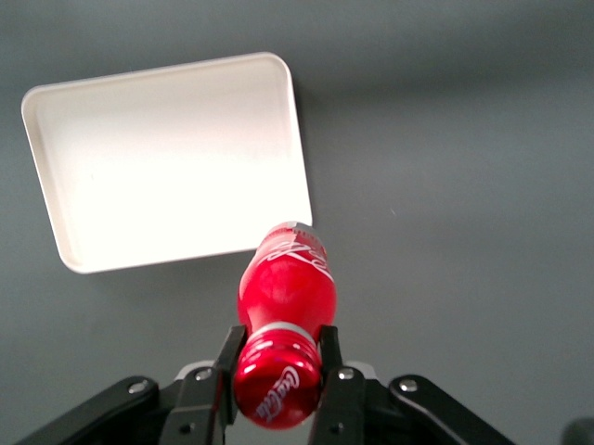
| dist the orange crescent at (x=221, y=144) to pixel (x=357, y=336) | Not in this picture. |
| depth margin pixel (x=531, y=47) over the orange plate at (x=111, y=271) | Can't see any orange plate. |
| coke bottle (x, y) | (x=286, y=295) |
